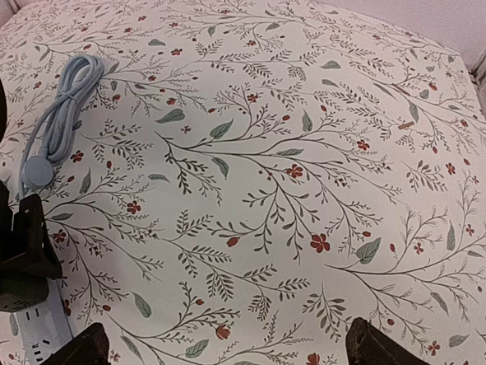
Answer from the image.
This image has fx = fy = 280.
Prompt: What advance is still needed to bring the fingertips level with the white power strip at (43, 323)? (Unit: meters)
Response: About 0.068 m.

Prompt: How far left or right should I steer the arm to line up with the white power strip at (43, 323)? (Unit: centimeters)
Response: Left 16.0 cm.

